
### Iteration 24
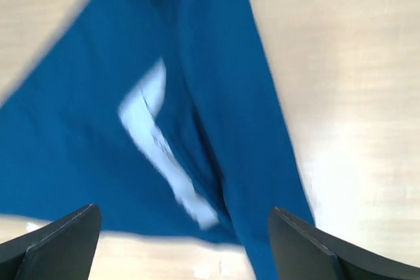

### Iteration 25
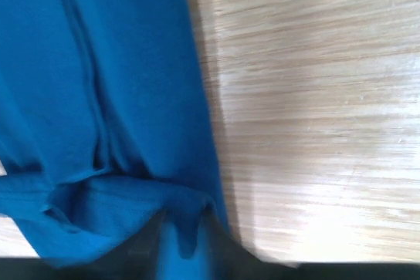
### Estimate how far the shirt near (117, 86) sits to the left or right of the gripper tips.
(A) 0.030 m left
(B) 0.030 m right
A

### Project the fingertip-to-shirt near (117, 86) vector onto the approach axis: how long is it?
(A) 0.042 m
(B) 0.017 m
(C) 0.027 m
A

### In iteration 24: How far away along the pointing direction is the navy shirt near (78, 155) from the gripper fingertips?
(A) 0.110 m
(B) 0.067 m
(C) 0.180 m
C

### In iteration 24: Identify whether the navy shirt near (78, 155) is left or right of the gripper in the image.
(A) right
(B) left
B

